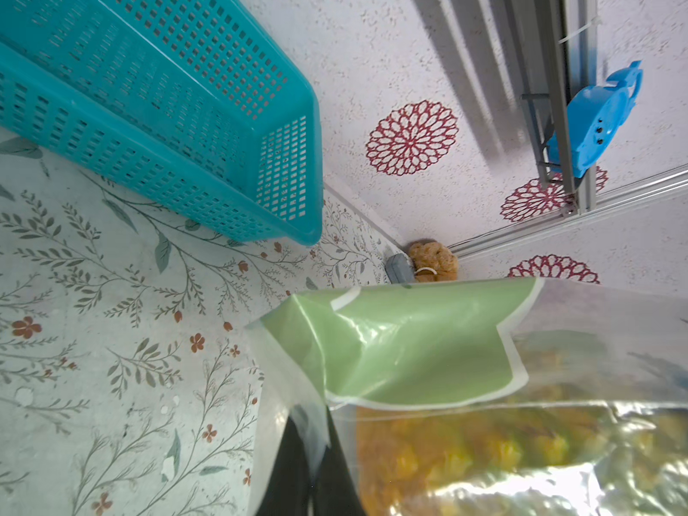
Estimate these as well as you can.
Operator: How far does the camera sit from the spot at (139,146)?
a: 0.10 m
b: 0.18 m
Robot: b
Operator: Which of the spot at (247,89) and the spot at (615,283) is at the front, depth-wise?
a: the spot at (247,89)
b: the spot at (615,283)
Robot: a
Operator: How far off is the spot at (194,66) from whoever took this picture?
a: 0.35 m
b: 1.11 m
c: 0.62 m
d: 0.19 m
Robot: a
